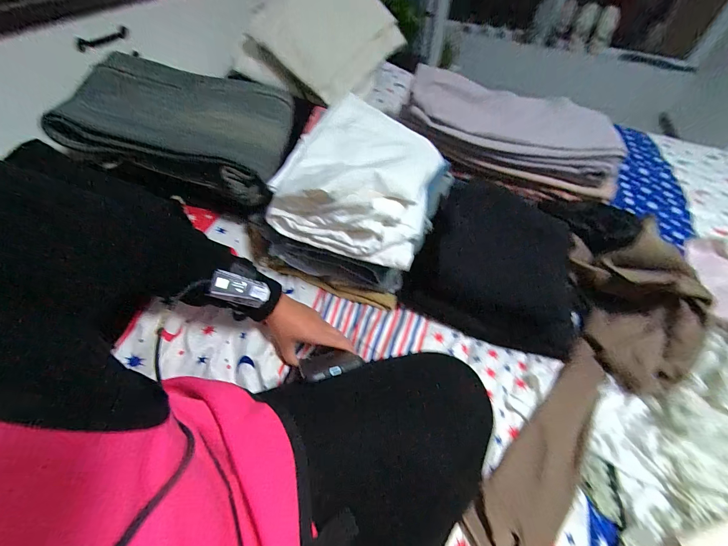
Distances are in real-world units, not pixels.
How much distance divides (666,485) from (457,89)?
0.768m

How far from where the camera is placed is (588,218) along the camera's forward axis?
63.0 centimetres

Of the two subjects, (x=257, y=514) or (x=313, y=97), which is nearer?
(x=257, y=514)

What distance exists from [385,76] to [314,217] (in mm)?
783

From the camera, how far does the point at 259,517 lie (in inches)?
11.51

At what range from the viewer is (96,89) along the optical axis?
0.537 meters

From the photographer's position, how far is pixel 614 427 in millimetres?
460

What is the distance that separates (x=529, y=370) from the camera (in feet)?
1.690

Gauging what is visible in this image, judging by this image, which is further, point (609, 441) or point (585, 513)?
point (609, 441)

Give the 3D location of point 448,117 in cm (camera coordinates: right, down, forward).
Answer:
(19.7, -36.4, 75.6)

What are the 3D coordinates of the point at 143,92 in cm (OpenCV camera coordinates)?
(-39.2, -32.1, 57.1)

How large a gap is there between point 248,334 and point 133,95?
46.2 centimetres

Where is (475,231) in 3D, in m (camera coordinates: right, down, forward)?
(0.230, -0.087, 0.664)

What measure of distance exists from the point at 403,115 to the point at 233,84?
344 millimetres

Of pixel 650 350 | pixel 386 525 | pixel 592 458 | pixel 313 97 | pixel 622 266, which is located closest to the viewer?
pixel 386 525

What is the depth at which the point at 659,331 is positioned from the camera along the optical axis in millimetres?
498

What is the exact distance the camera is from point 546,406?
47.9 cm

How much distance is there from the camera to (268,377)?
50.4 cm

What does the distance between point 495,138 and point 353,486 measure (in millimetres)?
690

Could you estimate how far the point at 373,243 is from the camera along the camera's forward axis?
0.485 meters

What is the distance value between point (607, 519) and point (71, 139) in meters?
0.901

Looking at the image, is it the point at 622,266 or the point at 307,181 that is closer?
the point at 307,181

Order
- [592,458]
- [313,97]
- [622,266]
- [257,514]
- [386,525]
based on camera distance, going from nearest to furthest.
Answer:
[257,514] < [386,525] < [592,458] < [622,266] < [313,97]
